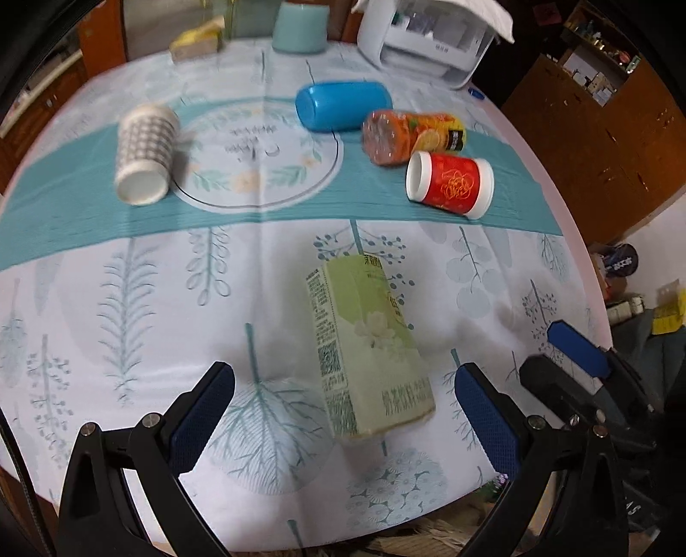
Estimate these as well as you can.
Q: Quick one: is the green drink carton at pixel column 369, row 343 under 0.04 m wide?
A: no
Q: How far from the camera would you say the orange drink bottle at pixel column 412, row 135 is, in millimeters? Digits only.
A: 229
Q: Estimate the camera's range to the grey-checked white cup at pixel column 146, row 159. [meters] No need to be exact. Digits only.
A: 0.16
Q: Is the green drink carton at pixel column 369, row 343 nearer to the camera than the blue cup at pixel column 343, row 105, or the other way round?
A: green drink carton
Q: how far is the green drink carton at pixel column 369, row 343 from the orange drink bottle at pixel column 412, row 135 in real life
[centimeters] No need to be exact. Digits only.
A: 22
